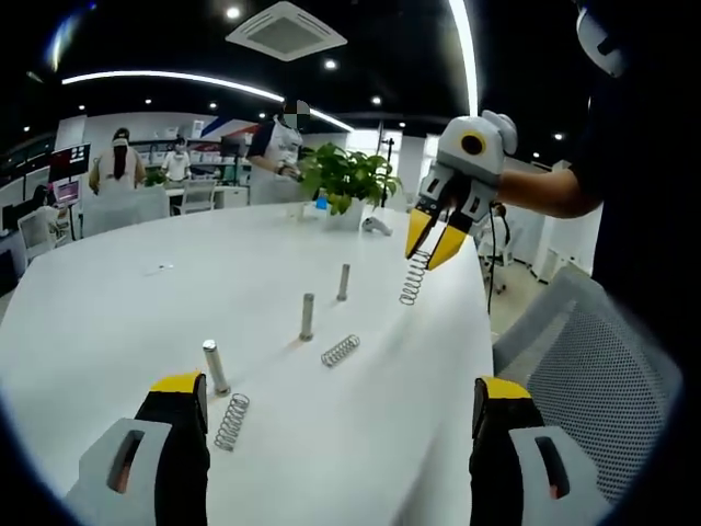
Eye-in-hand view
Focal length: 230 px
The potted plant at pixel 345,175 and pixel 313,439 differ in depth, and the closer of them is pixel 313,439.
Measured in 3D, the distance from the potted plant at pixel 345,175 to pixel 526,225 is 4.9 m.
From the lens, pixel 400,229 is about 1.1 m away.
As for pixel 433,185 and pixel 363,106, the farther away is pixel 363,106.
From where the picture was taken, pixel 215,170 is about 4.0 m away.
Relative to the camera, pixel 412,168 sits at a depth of 4.6 m.
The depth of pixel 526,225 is 3.8 m.
